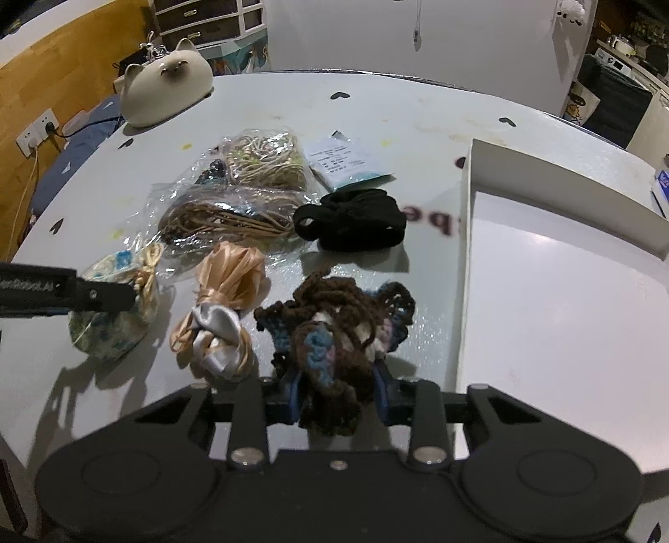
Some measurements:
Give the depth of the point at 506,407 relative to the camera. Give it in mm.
81 mm
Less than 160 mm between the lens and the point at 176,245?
nope
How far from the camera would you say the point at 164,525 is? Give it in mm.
35 mm
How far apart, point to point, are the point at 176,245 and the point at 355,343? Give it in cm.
18.0 cm
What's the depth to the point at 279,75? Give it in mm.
465 mm
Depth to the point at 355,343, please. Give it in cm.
13.5 cm
